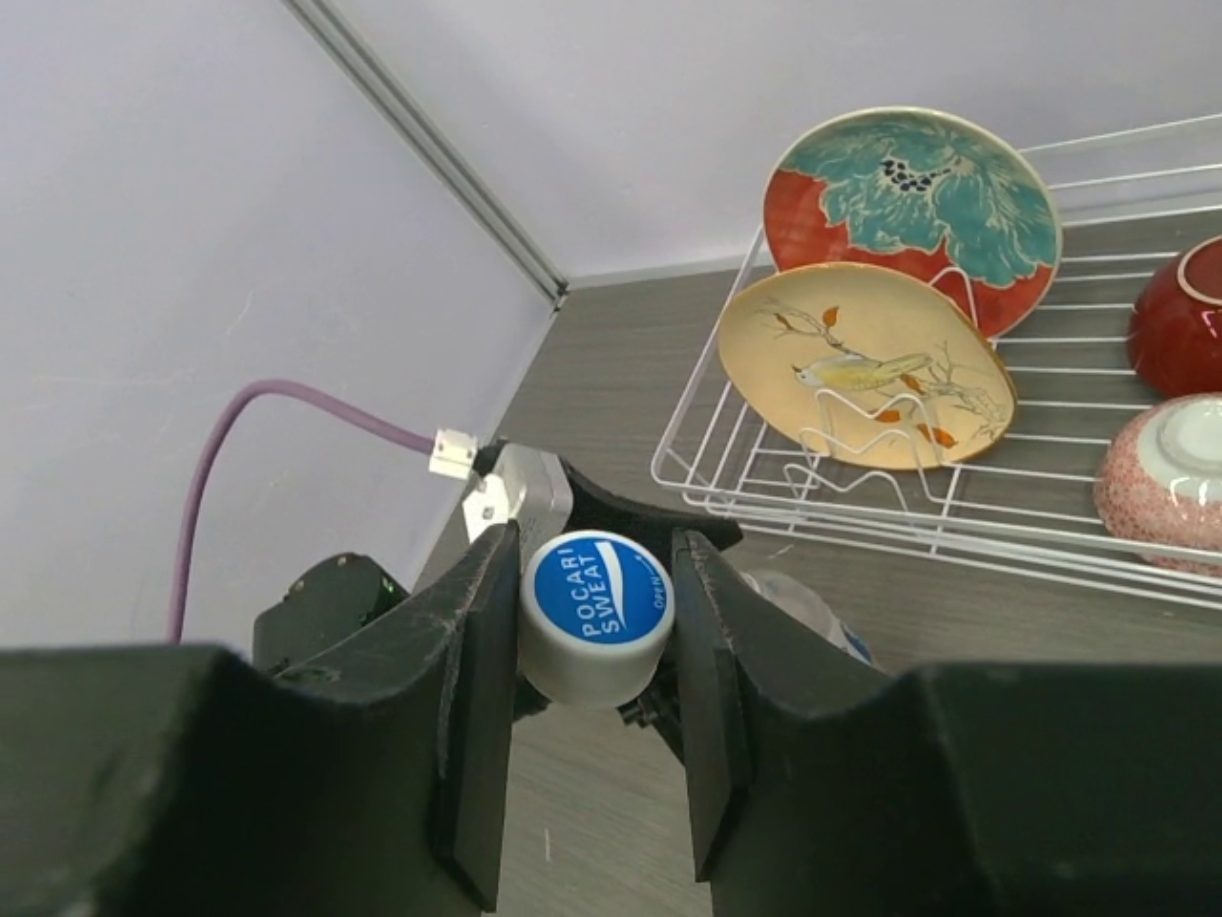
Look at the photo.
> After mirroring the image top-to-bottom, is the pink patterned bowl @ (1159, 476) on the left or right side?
Right
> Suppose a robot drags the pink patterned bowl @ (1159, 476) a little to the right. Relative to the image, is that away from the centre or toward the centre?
Away from the centre
